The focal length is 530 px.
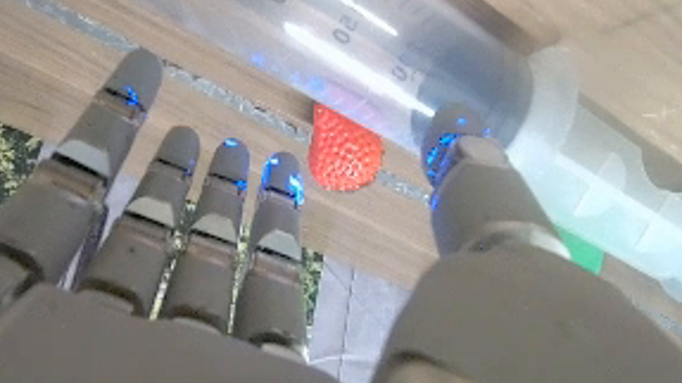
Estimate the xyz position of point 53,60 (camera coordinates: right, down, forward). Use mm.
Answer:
(-179, -75, 313)

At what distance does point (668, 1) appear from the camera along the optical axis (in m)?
0.177

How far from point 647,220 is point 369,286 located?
449 mm

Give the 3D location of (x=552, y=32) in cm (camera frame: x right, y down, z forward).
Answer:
(7.5, -5.3, 20.1)

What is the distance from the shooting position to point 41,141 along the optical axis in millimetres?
477

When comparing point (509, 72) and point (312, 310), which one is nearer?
point (509, 72)

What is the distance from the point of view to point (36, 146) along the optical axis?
1.565 ft

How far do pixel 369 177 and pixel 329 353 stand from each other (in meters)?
0.386

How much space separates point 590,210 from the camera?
24.0 centimetres

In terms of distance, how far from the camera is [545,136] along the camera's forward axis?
0.655 feet

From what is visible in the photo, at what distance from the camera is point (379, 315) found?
67.5 cm

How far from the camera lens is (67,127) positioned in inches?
16.92

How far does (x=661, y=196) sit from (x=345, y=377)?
0.447m

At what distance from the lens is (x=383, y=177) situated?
0.366m

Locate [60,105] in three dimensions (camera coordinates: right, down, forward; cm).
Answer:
(-21.4, -6.0, 38.5)

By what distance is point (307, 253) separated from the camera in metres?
0.630

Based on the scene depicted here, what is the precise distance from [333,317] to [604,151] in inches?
17.60

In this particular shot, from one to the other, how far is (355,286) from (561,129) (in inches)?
18.98

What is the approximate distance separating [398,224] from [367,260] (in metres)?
0.153
